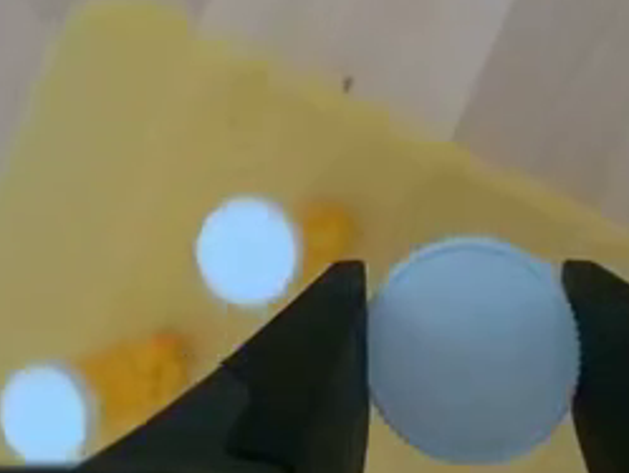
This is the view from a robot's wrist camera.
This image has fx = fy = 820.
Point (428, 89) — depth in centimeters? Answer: Around 25.0cm.
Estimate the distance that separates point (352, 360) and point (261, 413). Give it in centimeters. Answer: Around 1.9cm.
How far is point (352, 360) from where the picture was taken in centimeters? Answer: Estimated at 8.6cm.
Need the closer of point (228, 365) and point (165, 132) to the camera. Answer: Point (228, 365).
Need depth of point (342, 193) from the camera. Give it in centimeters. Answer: About 26.1cm from the camera.
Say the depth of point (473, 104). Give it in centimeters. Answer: Close to 24.6cm.
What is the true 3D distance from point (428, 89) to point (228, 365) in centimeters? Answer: About 18.6cm.
